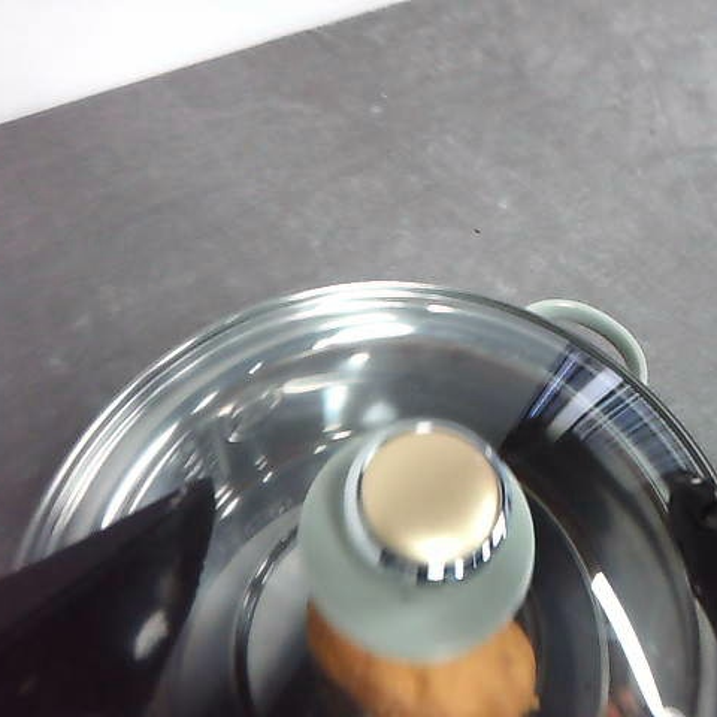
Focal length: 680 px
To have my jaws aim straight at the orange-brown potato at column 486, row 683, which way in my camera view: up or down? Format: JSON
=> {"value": "down"}
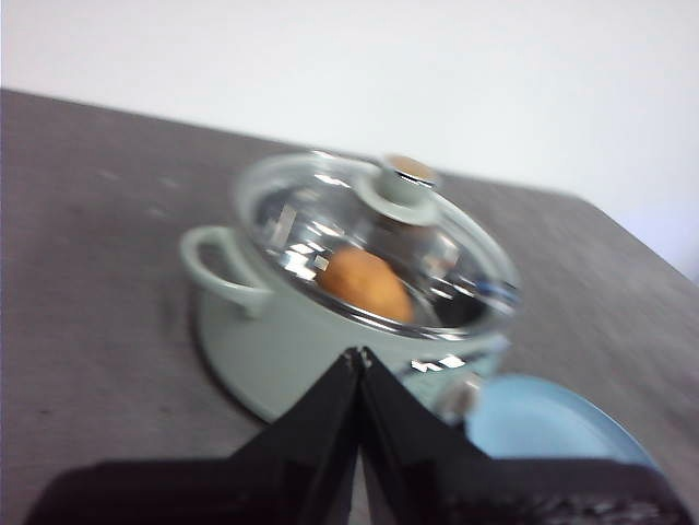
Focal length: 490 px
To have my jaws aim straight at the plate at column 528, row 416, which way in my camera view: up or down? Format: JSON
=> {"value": "down"}
